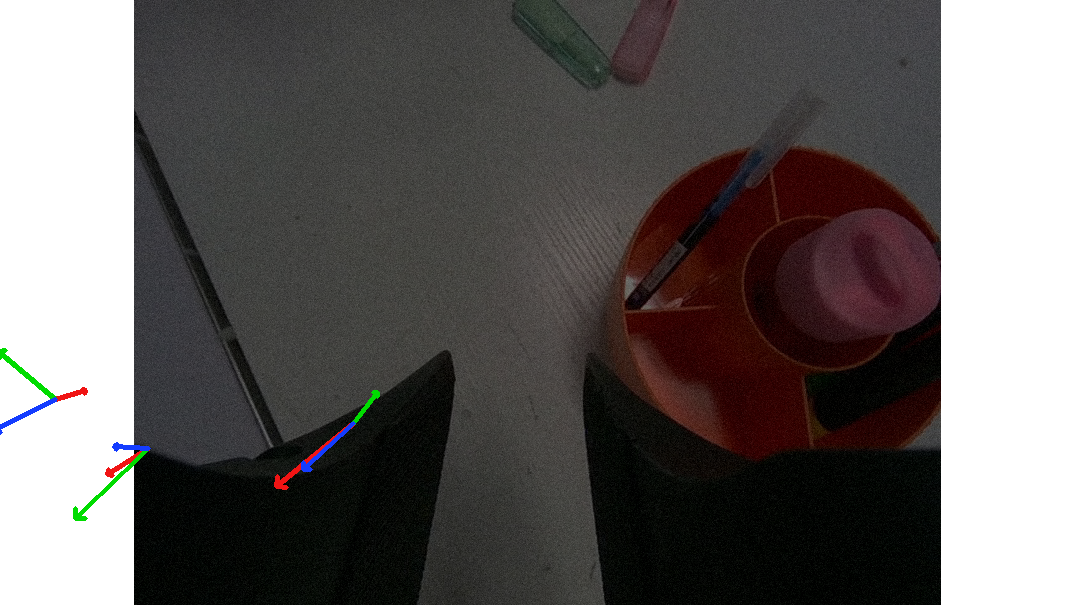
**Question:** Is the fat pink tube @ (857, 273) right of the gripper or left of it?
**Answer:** right

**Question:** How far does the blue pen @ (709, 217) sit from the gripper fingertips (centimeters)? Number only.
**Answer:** 13.7

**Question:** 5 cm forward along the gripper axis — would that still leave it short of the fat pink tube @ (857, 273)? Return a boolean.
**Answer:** False

